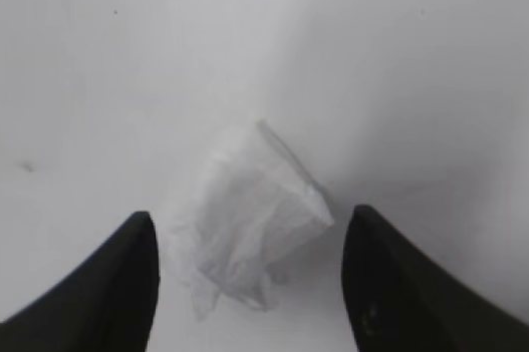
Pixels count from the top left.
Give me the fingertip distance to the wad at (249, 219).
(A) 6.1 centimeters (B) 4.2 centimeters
A
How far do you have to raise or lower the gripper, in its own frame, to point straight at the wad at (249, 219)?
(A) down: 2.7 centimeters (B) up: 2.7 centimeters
A
